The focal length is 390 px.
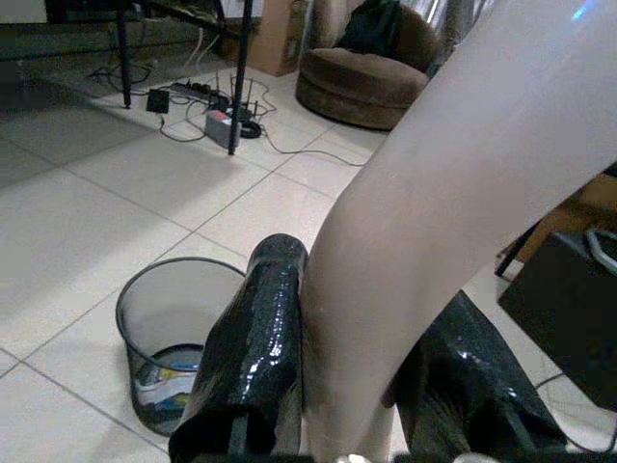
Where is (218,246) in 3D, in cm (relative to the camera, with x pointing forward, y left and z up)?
(110.8, 25.9, -5.3)

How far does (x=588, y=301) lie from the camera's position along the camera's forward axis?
0.977 meters

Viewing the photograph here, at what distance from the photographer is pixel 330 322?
0.204 feet

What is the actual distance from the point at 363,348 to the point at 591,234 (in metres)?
1.214

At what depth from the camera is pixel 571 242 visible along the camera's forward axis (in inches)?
40.09

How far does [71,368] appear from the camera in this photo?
2.477 feet

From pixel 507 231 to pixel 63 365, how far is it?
89.5cm

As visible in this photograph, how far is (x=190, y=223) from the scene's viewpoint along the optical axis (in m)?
1.155

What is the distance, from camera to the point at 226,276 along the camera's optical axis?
0.709 meters

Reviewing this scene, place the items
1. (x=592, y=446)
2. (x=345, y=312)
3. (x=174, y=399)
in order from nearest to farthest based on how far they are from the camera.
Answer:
(x=345, y=312) → (x=174, y=399) → (x=592, y=446)

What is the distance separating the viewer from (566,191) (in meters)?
0.078

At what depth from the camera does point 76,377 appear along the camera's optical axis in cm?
74.4

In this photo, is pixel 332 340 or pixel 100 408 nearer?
pixel 332 340

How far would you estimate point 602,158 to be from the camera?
7.4 centimetres

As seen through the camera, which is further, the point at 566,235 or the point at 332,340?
the point at 566,235

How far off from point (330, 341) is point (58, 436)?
2.671 ft

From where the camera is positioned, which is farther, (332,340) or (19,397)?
(19,397)

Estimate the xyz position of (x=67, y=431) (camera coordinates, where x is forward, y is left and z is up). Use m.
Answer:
(0.675, 0.419, -0.351)

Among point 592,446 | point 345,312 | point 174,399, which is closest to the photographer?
point 345,312

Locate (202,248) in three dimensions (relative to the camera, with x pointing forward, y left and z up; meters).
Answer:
(1.085, 0.297, -0.057)

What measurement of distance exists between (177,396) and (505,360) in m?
0.715

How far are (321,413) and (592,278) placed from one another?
1136 mm
